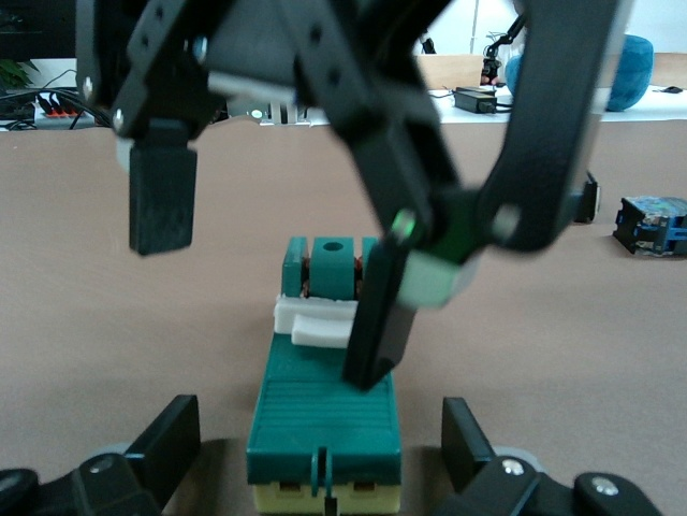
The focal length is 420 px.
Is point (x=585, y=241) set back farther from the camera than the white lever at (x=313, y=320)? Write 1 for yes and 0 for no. 1
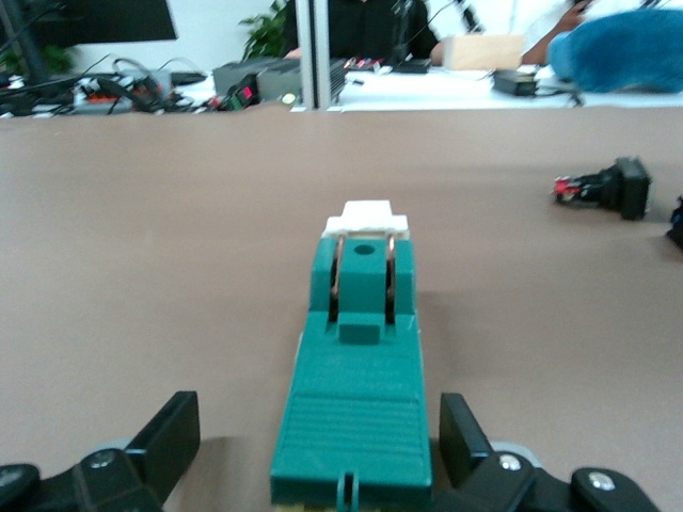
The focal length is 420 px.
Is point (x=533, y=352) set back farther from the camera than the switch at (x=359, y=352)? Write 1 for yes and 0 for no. 1
